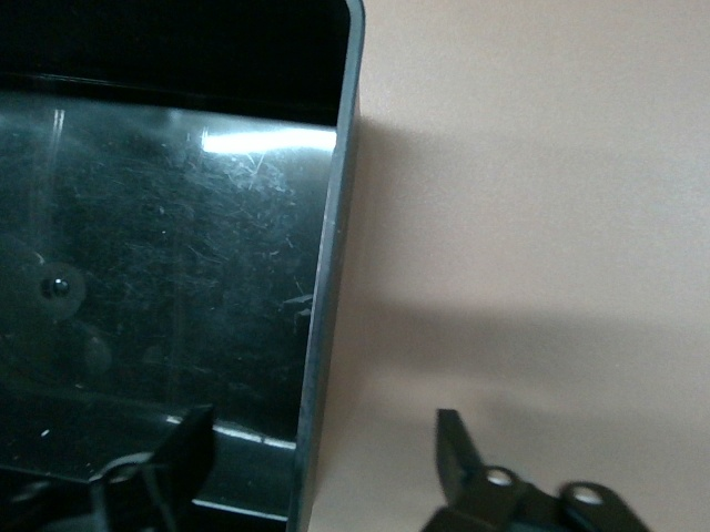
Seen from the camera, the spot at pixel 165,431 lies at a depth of 24.1 centimetres.
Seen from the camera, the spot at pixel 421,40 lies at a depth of 21.7 centimetres.
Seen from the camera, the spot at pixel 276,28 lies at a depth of 14.3 centimetres.
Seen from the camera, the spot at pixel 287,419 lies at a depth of 23.5 centimetres.
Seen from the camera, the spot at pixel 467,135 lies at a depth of 21.8 centimetres.
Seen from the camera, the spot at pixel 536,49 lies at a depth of 21.2 centimetres.
